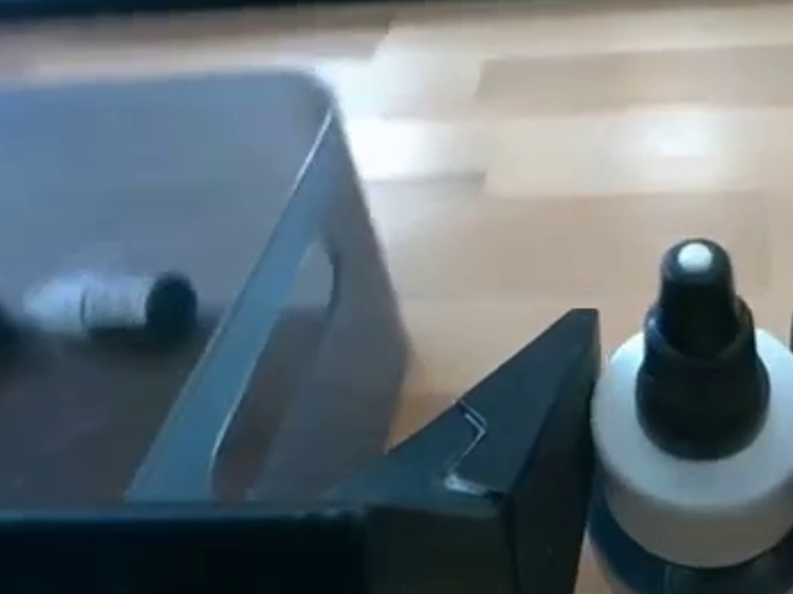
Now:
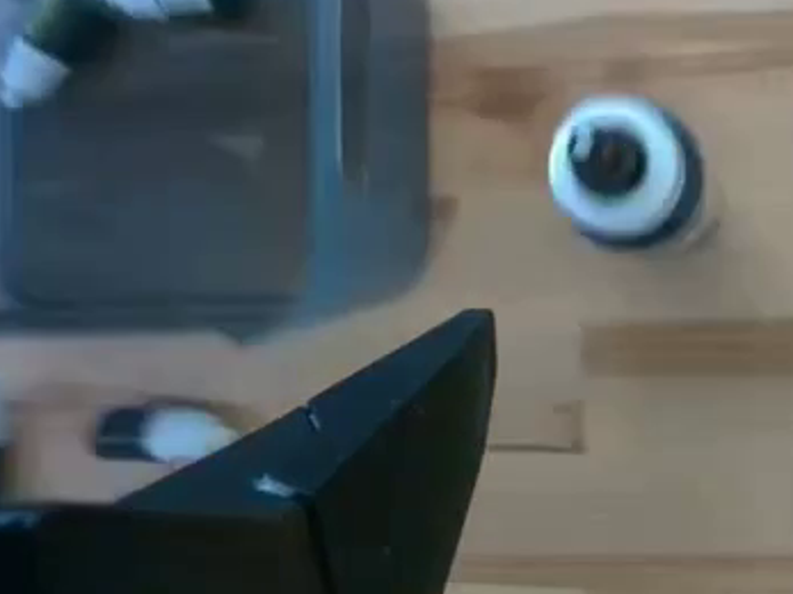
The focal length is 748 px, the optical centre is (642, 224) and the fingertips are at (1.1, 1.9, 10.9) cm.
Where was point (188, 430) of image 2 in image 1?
out of view
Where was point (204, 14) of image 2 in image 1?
[134, 331]
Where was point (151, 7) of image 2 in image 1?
[72, 320]
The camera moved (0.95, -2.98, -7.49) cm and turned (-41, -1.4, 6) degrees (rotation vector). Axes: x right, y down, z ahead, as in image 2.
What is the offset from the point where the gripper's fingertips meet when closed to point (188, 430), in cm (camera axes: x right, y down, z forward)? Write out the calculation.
Match in image 1: out of view, so can't triangulate
Estimated depth ≈ 25.7 cm
Right of the camera ≈ -15.8 cm
Down from the camera ≈ 7.2 cm
From the fingertips = (right, down, depth) - fingertips = (-15.8, 7.2, 25.7) - (1.1, 1.9, 10.9) = (-16.9, 5.3, 14.8) cm
Is that point where the fingertips would close? no
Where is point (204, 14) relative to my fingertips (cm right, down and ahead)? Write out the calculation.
Match in image 1: (134, 331)
Lens distortion: small
Without the rotation = (134, 331) rotated by (41, 1.4, -6) degrees = (74, -188)
Parallax in y = -188 - 14 = -202 px
Pixels from centre = -188 - 224 = -412 px
Depth = (focal length · move down - pixels from centre · move ahead) / parallax = (748 · (-2.98) - (-412) · (-7.49)) / (-202) = (-2229.04 - 3085.88) / (-202) = -5314.92 / (-202) = 26.3 cm
Right of the camera ≈ -15.6 cm
Down from the camera ≈ -7.5 cm
From the fingertips = (right, down, depth) - fingertips = (-15.6, -7.5, 26.3) - (1.1, 1.9, 10.9) = (-16.7, -9.4, 15.4) cm
Is that point where the fingertips would close? no
